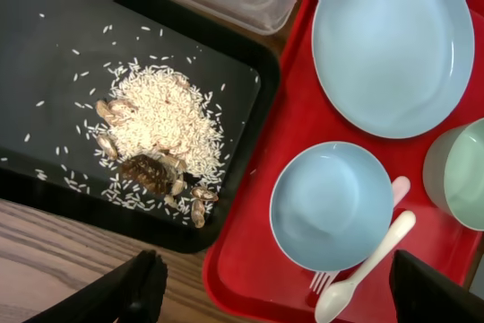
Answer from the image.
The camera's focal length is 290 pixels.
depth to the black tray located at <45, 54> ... 9.4 inches
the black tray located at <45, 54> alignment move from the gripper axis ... left: 7.6 inches and up: 1.9 inches
